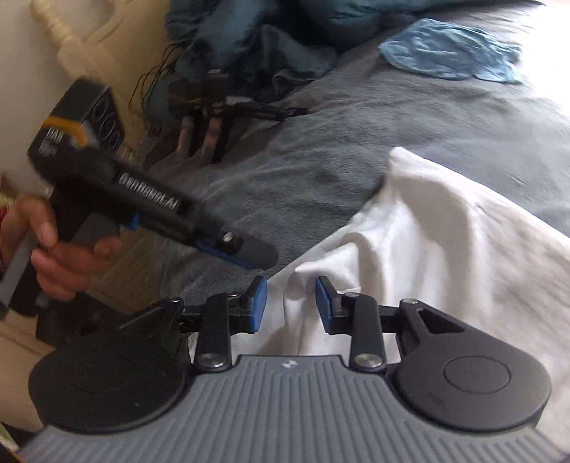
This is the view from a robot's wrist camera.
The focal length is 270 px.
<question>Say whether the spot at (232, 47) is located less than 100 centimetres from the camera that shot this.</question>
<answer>Yes</answer>
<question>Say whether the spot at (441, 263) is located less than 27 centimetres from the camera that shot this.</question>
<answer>Yes</answer>
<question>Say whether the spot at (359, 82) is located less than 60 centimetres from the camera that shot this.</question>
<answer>Yes</answer>
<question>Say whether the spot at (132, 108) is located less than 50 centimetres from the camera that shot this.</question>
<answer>No</answer>
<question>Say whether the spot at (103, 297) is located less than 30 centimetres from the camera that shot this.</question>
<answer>No</answer>
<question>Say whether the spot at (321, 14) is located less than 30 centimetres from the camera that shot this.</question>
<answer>No</answer>
